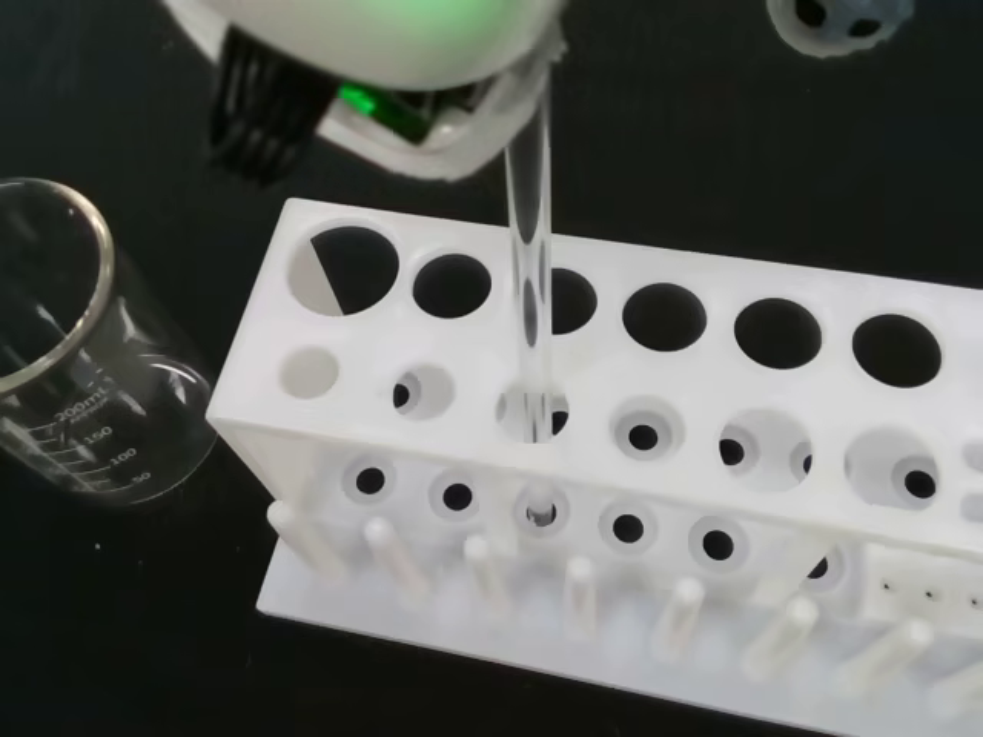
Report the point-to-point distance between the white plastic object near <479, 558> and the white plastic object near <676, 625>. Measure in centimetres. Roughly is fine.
6
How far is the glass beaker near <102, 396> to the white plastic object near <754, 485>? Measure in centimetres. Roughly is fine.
20
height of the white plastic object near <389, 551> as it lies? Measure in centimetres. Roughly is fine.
7
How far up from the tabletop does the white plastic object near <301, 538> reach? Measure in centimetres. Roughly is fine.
7
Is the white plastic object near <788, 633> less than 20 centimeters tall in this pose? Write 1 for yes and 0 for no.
1
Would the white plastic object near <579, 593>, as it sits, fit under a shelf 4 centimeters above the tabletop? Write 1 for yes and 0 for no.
0
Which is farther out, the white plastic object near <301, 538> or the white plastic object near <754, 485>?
white plastic object near <754, 485>
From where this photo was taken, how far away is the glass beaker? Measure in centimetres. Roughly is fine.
27
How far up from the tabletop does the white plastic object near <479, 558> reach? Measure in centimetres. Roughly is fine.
7
